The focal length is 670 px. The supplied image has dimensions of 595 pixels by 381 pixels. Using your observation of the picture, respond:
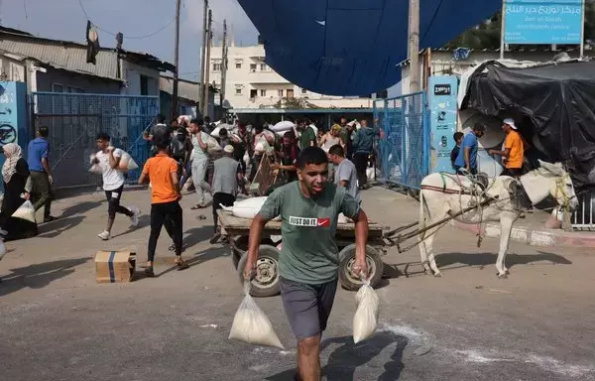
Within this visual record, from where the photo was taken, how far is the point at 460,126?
14.2 m

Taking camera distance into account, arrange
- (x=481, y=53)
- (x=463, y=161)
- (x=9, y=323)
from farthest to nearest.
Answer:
(x=481, y=53)
(x=463, y=161)
(x=9, y=323)

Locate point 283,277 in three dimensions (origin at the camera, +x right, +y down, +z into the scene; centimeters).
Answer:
(-9, 56, 430)

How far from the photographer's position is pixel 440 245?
10930mm

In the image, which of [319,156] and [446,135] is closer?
[319,156]

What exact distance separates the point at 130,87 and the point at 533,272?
66.6 feet

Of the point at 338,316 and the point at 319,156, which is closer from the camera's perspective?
the point at 319,156

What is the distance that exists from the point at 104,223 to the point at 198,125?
307 centimetres

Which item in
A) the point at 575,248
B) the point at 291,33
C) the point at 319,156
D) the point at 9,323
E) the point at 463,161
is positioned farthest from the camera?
the point at 291,33

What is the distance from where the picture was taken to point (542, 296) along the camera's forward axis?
7707 millimetres

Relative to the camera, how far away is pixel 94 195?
15320 mm

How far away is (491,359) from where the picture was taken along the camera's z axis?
5.43 meters

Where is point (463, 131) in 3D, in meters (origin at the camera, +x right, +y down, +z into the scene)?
(3.53, -1.25, 14.22)

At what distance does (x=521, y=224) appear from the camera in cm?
1153

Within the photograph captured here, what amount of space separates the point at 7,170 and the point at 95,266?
3023 mm

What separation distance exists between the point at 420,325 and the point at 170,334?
2.35 metres

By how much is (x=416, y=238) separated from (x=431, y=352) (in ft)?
17.5

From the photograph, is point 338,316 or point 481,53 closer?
point 338,316

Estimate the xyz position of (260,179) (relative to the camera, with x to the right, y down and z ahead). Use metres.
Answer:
(-0.81, -0.25, 14.62)

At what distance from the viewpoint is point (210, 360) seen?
5.35 m

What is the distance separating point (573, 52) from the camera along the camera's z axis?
1644cm

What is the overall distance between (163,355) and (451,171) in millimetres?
9964

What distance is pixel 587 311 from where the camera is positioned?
7.06 meters
